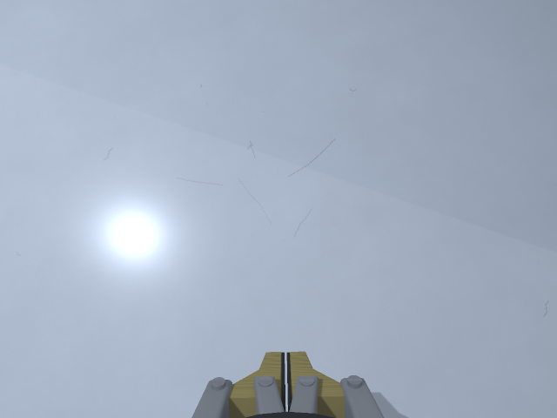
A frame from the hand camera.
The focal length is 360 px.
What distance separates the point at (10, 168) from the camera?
228 mm
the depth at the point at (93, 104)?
241 mm
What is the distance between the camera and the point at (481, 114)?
242 mm
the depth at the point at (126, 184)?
225 mm
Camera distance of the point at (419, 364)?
197 mm
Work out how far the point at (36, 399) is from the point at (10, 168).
137 mm
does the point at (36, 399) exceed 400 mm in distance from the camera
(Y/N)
N
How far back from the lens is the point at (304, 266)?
212 mm
